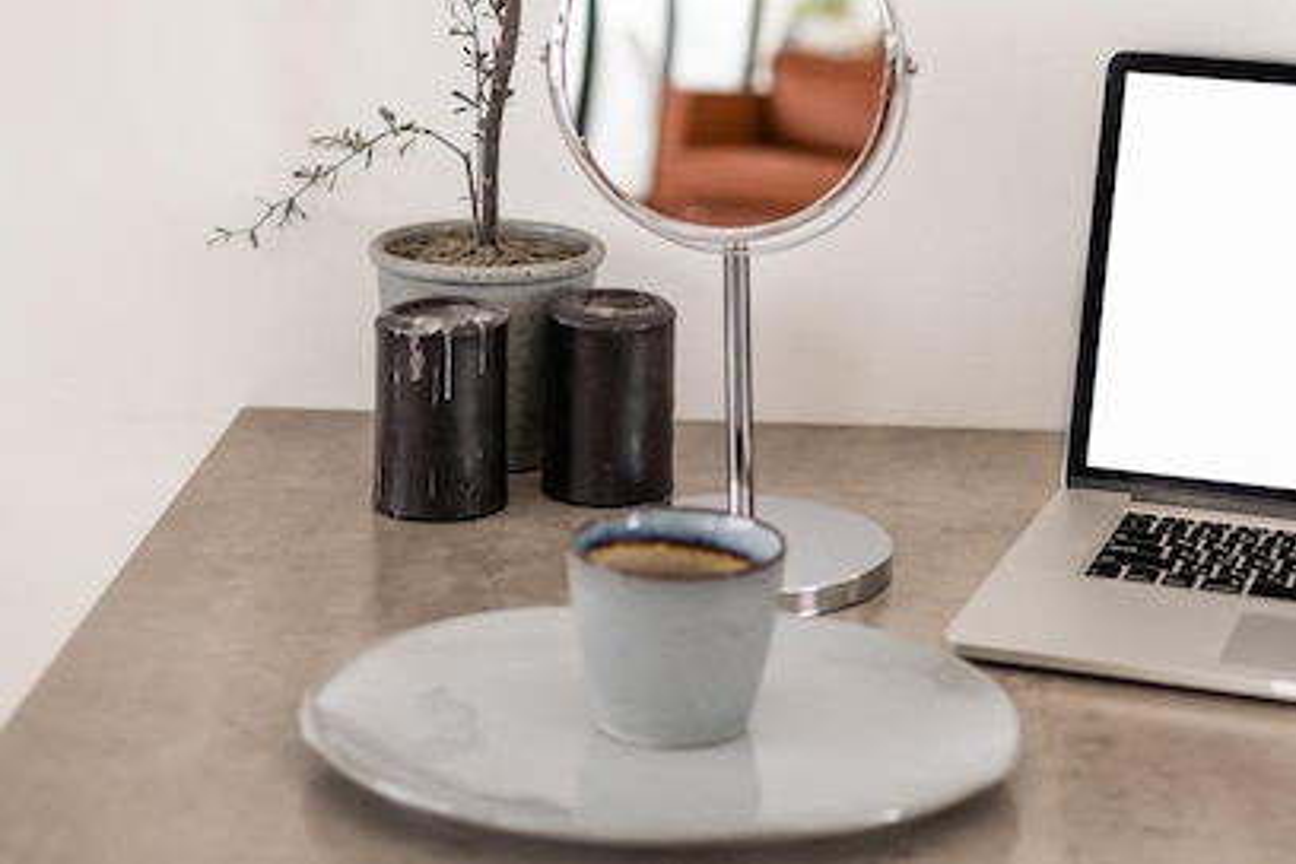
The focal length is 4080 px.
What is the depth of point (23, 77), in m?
2.198
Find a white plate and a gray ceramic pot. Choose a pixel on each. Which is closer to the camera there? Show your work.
White plate: pixel (595, 786), depth: about 172.1 cm
Gray ceramic pot: pixel (503, 293), depth: about 210.2 cm
Comparison: 172.1 < 210.2
Answer: white plate
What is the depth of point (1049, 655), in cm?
188.0
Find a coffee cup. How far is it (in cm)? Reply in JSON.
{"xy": [675, 621], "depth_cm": 173.8}
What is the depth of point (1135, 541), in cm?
202.2
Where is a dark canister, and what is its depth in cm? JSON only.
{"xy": [439, 411], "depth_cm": 203.1}
